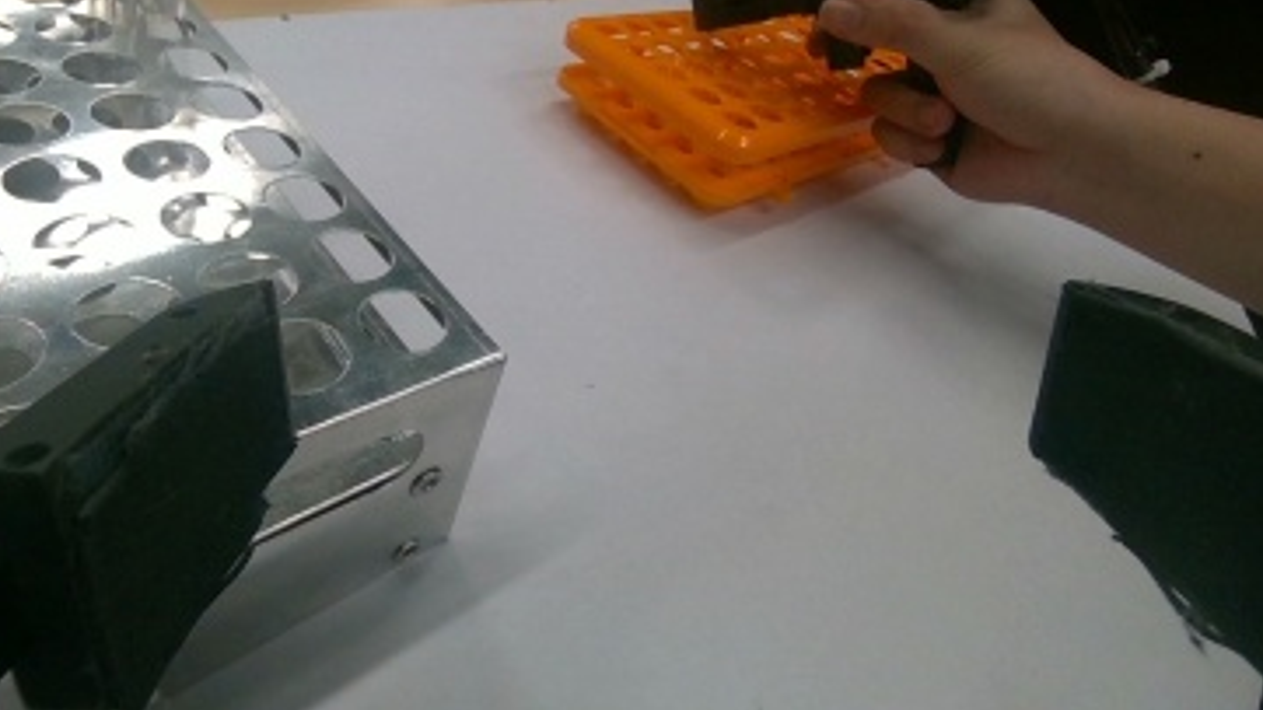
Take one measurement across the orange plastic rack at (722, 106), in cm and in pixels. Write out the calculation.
True size ≈ 14.8 cm
Edge pixels: (580, 103), (867, 119)
Size in pixels = √((867 − 580)² + (119 − 103)²) = 287 px
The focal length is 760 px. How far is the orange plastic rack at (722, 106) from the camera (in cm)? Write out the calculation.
Distance from the camera = focal length × true size ÷ size in pixels = 760 × 14.8 ÷ 287 = 39.2 cm
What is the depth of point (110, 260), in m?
0.15
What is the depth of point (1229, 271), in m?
0.32
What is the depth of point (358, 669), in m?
0.18
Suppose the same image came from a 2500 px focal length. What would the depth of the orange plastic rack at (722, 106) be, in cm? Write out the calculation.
Distance from the camera = focal length × true size ÷ size in pixels = 2500 × 14.8 ÷ 287 = 128.9 cm
